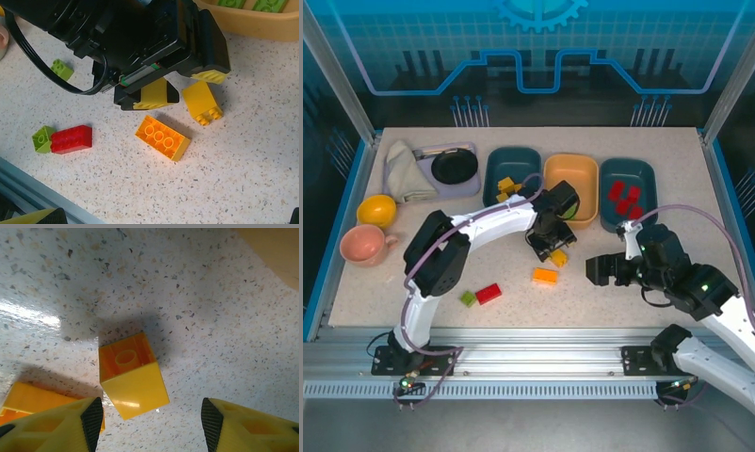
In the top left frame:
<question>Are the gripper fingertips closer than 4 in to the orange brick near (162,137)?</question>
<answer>No</answer>
